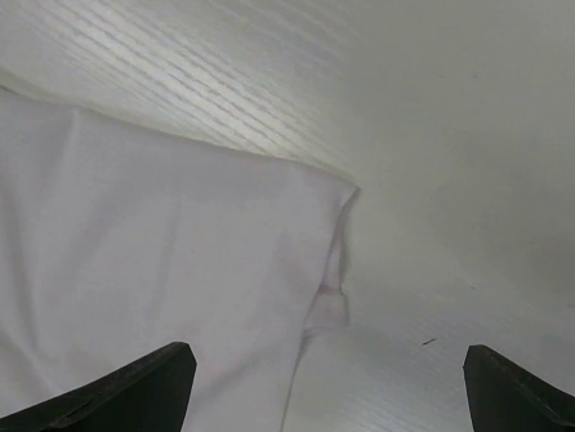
Query: Project the fingertip-to-white fabric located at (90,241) vector onto the approach axis: how long is it?
Result: I'd say 9.5 cm.
Query: Sideways distance, fingertips to the white fabric?
Result: Roughly 12.0 cm left for the white fabric.
